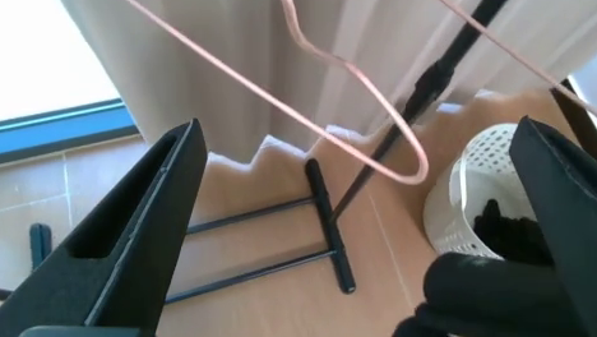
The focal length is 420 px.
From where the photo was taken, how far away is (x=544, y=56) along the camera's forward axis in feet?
3.993

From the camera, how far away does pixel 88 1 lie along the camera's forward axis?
57.2cm

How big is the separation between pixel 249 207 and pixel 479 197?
0.741 metres

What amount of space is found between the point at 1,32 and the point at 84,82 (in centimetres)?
24.8

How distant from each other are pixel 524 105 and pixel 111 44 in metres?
1.413

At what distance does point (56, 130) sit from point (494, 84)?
135.0 cm

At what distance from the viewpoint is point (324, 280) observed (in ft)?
3.965

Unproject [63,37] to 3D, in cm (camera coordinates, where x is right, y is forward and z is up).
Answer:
(-53.2, 97.7, 29.8)

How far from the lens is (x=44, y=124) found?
1223mm

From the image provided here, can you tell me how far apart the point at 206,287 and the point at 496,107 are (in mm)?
1159

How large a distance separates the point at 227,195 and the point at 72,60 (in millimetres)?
533

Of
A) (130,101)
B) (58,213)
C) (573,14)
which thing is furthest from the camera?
(58,213)

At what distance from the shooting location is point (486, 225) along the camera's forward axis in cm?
127.6

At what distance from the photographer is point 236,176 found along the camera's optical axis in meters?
1.290

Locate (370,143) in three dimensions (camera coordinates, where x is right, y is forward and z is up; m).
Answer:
(0.241, 1.373, 0.084)

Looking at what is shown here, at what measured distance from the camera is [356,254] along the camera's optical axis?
1242mm

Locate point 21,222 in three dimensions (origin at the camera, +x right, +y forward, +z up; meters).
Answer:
(-0.742, 1.186, -0.144)

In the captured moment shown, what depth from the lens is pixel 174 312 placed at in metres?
1.146

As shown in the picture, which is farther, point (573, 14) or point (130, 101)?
point (573, 14)

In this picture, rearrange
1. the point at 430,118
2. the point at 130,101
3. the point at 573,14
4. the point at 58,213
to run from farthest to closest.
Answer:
the point at 430,118
the point at 58,213
the point at 573,14
the point at 130,101

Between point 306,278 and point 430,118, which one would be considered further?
point 430,118

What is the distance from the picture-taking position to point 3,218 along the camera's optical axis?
3.892 ft

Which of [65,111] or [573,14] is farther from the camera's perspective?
[65,111]
